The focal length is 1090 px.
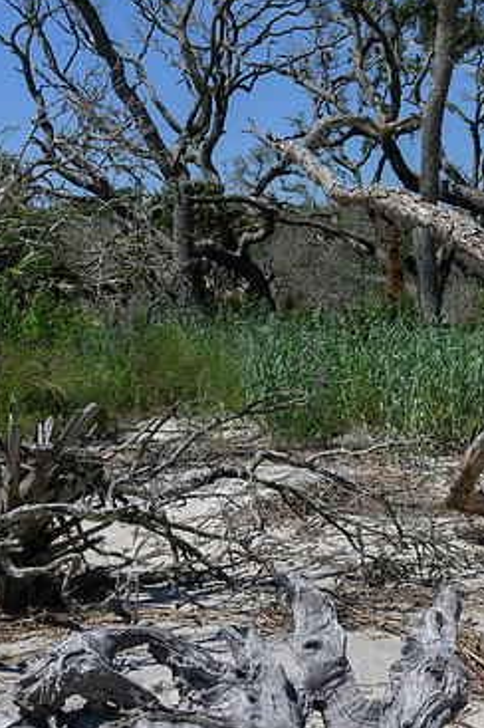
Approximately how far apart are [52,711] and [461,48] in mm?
18198

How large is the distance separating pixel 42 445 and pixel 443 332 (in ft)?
20.9

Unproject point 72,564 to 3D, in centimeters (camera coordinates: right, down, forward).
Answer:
(-64, 74, 427)

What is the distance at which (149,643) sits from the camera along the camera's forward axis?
2.87m

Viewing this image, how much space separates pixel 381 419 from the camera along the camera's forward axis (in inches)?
300

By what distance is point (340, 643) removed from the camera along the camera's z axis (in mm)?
3035

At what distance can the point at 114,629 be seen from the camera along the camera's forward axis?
287 centimetres

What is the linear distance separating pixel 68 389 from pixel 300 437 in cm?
178

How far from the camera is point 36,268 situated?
1103 centimetres

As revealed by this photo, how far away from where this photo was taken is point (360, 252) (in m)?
20.0

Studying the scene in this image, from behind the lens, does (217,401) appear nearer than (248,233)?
Yes

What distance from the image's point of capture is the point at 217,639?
13.1 ft

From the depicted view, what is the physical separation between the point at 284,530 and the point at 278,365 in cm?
289

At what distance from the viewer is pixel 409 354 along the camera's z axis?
27.8 ft

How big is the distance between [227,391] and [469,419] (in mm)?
2051

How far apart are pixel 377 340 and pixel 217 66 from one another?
8899 millimetres

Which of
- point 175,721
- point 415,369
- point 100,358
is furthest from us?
point 100,358

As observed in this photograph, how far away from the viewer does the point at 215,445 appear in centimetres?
703

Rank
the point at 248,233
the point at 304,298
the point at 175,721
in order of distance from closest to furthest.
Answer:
the point at 175,721
the point at 248,233
the point at 304,298

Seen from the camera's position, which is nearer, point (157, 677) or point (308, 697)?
point (308, 697)

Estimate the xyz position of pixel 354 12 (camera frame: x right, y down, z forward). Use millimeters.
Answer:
(1862, -5845, 17520)

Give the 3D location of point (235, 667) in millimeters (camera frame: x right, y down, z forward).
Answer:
(-14, 767, 2909)
